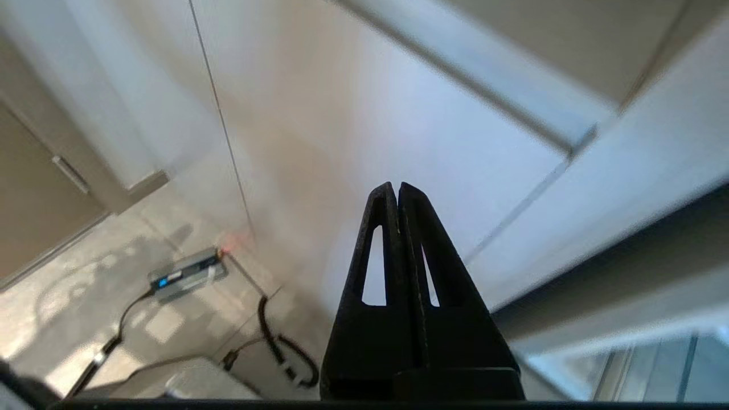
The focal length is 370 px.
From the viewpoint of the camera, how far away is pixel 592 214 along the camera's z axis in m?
0.354

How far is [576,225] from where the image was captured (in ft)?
1.230

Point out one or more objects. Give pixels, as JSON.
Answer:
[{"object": "power brick", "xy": [185, 275]}]

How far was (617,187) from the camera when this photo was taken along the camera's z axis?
1.037 feet

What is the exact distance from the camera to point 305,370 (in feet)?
3.816

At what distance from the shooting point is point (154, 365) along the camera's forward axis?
1170 millimetres

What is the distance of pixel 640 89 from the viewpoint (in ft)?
0.833

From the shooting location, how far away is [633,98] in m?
0.259

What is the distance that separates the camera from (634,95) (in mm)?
258
